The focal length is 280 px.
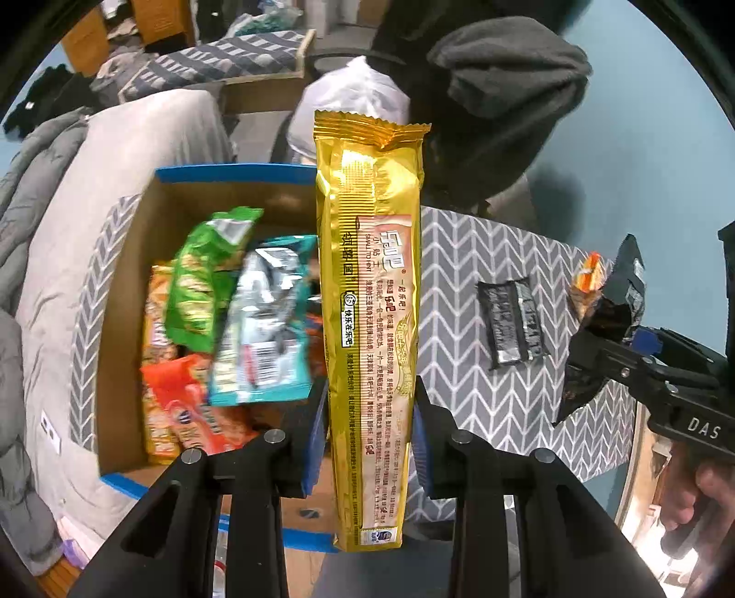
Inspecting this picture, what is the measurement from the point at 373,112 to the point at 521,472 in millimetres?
625

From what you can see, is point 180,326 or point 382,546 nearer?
point 382,546

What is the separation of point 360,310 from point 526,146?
0.557 meters

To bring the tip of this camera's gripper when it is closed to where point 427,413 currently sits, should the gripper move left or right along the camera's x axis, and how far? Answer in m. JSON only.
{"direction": "right", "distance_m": 0.021}

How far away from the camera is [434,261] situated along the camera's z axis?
1.080ft

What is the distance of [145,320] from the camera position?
8.62 inches

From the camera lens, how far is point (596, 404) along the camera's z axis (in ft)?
1.046

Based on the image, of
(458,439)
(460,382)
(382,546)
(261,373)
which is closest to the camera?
(458,439)

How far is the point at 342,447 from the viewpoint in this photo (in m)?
0.097

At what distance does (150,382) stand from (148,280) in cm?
10.2

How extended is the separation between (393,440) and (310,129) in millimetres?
583

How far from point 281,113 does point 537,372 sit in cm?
160.9

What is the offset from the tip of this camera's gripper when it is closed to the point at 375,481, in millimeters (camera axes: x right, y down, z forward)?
(4, 36, -29)

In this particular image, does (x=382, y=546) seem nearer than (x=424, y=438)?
No

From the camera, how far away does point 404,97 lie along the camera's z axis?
0.513 metres

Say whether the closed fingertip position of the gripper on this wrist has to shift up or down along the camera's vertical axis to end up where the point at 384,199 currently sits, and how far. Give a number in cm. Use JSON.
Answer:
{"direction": "up", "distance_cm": 7.0}

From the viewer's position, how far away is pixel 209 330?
0.623 feet

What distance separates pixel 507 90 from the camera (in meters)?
0.304

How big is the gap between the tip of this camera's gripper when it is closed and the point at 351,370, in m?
0.042

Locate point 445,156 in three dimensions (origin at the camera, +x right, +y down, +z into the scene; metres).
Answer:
(0.195, -0.381, 0.604)

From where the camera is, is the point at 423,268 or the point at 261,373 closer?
the point at 261,373

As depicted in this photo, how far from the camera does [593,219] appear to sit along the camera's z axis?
49.3 centimetres

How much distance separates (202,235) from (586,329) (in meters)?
0.279

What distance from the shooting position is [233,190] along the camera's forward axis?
0.781 ft

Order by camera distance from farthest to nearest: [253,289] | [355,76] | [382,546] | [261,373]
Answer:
[355,76]
[253,289]
[261,373]
[382,546]

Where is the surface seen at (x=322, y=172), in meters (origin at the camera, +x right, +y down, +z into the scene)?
(-0.014, -0.045, 0.084)

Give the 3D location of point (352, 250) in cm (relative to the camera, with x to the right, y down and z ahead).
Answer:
(-0.4, -1.9, 8.6)
